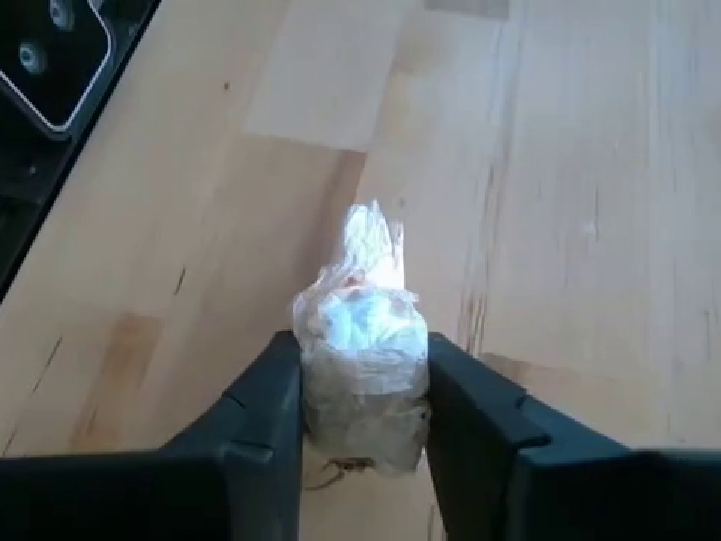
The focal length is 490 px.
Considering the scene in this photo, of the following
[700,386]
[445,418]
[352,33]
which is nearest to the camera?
[445,418]

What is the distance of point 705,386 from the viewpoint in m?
0.133

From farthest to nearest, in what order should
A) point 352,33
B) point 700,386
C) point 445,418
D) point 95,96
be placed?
point 352,33, point 95,96, point 700,386, point 445,418

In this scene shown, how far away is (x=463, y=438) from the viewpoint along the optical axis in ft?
0.250

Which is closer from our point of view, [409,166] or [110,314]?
[110,314]

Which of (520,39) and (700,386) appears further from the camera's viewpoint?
(520,39)

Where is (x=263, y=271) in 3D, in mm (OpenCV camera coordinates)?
(-28, 0, 140)

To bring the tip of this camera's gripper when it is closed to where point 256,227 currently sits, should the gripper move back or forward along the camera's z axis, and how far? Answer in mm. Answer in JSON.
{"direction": "forward", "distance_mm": 36}

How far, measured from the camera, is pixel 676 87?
0.172m

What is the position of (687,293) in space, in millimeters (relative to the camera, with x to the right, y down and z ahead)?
(91, 7, 143)

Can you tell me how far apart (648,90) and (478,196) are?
0.243ft

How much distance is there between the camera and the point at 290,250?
143 millimetres

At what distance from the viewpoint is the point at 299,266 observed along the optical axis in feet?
0.463

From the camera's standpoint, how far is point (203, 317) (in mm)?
134

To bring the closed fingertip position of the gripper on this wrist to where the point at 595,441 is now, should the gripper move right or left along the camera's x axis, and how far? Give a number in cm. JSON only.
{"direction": "right", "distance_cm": 2.7}

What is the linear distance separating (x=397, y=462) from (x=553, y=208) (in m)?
0.095

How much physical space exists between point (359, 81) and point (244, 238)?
0.228 feet

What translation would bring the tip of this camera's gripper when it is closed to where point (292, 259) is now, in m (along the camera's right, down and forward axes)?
(-0.023, -0.022, 0.032)

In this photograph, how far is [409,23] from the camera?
18.0 centimetres

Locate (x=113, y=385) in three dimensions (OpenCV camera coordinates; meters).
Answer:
(-0.066, 0.031, 0.126)

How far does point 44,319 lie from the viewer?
13.2 cm

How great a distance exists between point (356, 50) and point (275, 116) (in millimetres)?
40

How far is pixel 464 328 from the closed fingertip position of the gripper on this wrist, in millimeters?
37

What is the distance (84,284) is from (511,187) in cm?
13.1

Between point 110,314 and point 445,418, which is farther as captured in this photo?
point 110,314

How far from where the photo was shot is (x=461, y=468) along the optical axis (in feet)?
0.254

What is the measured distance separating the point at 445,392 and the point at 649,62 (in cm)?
15.7
